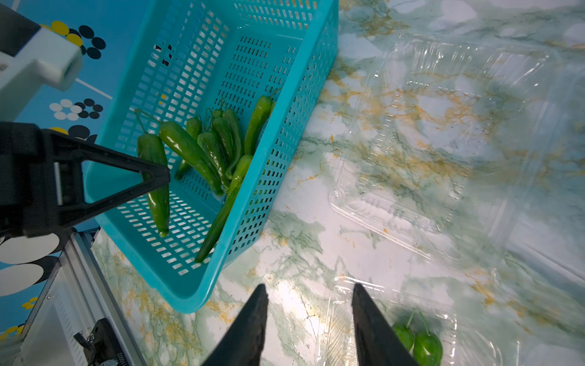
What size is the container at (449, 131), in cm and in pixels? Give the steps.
Real size ≈ 22.5 cm
Edge pixels: (404, 246), (486, 39)
Apparent size = sqrt((486 - 404)^2 + (246 - 39)^2) = 223 px
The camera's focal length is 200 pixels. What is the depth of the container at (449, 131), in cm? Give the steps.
Depth = focal length * real size / apparent size = 200 * 22.5 / 223 = 20.2 cm
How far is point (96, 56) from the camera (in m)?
0.36
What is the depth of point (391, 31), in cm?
25.7
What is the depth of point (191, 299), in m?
0.18
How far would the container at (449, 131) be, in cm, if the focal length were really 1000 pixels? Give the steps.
Depth = focal length * real size / apparent size = 1000 * 22.5 / 223 = 100.9 cm
